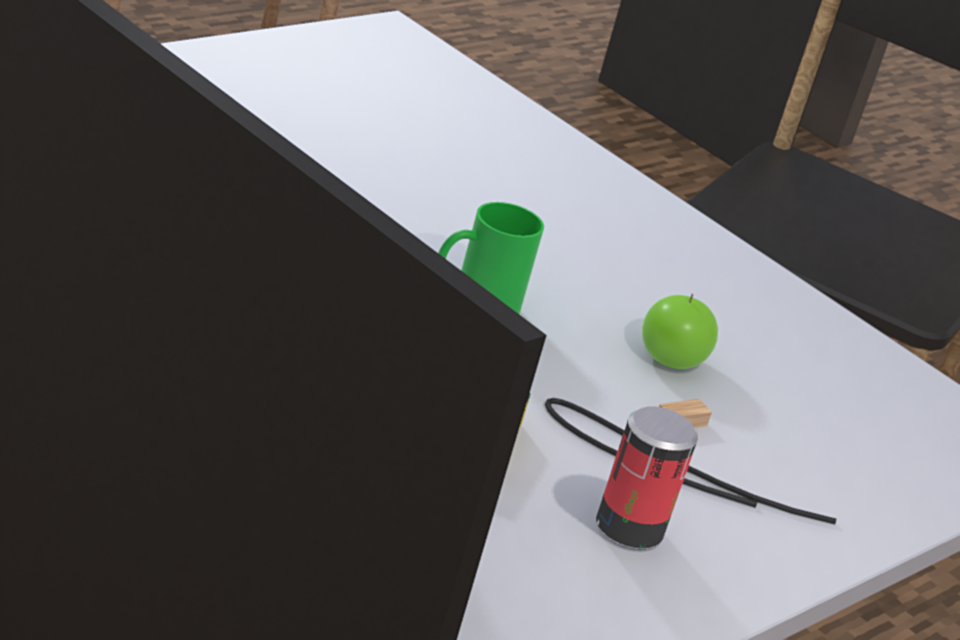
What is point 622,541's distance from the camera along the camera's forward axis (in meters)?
1.893

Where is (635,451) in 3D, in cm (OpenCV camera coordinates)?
(14.0, 11.9, 185.1)

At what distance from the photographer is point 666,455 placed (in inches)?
72.51

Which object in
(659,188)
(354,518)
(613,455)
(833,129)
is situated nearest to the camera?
(354,518)

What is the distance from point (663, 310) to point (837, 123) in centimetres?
245.4

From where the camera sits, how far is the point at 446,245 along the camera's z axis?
7.041 ft

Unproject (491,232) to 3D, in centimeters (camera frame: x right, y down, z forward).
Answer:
(1.2, -9.1, 213.5)

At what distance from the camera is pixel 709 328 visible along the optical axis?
2.166 meters

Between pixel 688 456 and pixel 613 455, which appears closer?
pixel 688 456

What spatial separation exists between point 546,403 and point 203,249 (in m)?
0.615

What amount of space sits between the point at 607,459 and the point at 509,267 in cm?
25.1

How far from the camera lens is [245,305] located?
151.4cm

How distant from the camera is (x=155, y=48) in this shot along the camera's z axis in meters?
1.548

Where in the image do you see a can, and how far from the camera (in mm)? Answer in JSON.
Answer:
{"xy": [646, 477], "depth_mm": 1855}

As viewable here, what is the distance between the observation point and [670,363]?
2175mm

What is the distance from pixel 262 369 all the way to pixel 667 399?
724mm

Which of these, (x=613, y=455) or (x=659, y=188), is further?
(x=659, y=188)

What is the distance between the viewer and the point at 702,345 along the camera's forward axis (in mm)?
2162
